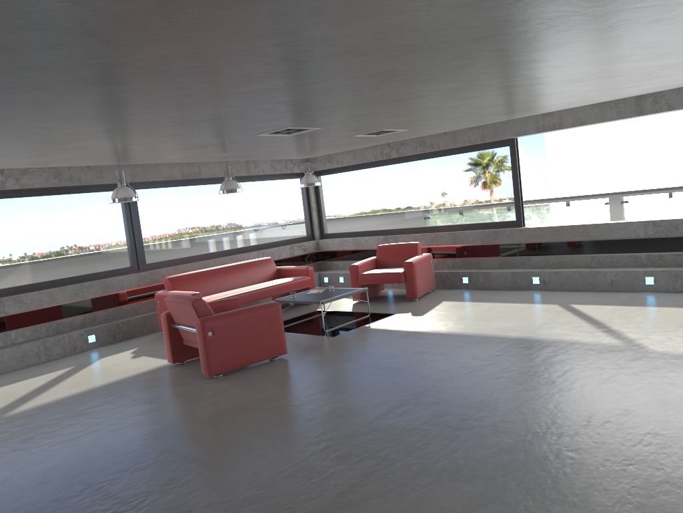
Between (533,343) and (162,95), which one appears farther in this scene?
(533,343)

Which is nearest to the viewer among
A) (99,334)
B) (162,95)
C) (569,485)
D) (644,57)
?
(569,485)

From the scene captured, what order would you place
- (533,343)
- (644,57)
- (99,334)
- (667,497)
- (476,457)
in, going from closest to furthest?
(667,497), (476,457), (644,57), (533,343), (99,334)

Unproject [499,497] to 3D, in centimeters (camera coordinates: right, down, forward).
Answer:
(89, 136, 334)

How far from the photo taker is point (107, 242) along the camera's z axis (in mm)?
9567

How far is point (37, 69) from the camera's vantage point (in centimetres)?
315

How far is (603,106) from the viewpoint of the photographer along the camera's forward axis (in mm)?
8735

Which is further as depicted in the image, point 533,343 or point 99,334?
point 99,334

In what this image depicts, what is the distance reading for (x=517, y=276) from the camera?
31.5ft

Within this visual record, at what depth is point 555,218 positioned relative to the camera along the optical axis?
1192 centimetres

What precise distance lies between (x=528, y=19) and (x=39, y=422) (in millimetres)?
5420

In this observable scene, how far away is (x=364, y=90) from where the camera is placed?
4.90 meters

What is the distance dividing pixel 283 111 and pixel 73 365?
4.80 metres

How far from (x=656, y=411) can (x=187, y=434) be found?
142 inches

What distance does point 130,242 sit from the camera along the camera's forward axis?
980cm

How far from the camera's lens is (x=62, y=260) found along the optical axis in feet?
29.6

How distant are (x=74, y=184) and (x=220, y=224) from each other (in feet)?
9.45

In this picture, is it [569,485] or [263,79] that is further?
[263,79]

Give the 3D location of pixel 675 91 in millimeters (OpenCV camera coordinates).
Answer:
(4571, -2260, 8098)

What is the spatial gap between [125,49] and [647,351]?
520 centimetres

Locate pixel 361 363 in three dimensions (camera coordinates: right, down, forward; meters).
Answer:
(0.22, 1.15, 6.37)

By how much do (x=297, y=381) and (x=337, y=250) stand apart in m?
6.79

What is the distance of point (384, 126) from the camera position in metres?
7.63
